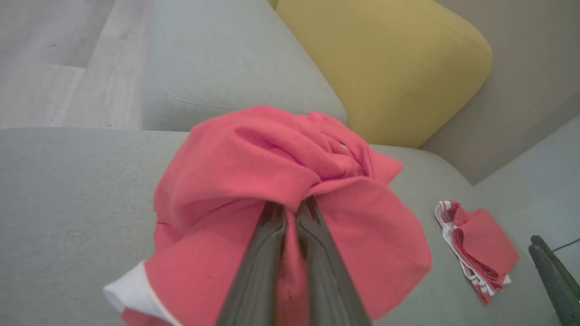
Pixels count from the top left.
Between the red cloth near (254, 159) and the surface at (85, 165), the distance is 0.308 m.
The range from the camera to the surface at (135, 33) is 1.171 m.
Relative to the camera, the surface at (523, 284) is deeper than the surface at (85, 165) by 0.177 m.
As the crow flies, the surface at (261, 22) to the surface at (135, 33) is 0.806 m.
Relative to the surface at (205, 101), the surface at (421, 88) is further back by 0.102 m.
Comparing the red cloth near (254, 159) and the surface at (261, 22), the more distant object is the surface at (261, 22).
